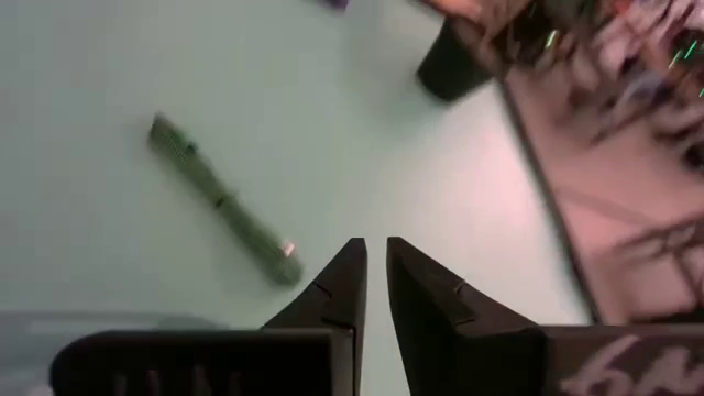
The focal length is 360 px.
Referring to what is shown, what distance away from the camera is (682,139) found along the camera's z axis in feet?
12.203

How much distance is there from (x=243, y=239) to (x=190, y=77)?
0.530 ft

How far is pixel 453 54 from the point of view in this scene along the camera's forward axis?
0.472m

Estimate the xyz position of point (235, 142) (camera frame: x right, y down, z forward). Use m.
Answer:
(-0.101, -0.048, 0.318)

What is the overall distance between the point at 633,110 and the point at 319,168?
11.379ft

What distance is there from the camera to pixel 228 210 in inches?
11.07

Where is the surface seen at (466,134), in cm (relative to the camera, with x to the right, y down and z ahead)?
(17.4, -9.2, 53.1)

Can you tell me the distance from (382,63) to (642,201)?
3496mm

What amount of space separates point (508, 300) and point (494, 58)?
1.063 ft

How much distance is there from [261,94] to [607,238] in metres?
2.802

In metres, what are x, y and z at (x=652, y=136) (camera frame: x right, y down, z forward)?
(3.338, -0.657, 3.904)

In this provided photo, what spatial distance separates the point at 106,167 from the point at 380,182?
0.247m

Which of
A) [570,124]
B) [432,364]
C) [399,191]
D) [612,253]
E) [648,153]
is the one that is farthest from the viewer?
[648,153]

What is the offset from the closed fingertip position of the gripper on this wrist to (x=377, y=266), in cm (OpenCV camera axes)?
(1.6, 4.7, 22.5)

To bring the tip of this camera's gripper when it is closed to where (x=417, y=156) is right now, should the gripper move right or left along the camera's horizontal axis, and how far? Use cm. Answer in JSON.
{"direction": "right", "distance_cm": 7.3}

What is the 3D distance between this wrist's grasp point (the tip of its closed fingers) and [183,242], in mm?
195

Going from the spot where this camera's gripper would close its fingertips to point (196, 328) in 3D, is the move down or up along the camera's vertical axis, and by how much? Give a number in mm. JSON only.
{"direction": "down", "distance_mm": 68}

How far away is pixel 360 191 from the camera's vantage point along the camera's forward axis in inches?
14.46

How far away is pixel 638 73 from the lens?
2.530 m

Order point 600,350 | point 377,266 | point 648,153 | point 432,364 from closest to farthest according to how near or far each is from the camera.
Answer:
1. point 600,350
2. point 432,364
3. point 377,266
4. point 648,153

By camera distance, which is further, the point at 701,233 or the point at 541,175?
the point at 701,233

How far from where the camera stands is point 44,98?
25.2 cm

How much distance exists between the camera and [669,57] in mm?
2541

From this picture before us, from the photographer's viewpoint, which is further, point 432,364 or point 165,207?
point 165,207

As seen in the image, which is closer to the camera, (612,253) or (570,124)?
(612,253)

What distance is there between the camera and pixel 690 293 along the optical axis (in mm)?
2428

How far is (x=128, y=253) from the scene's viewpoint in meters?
0.234
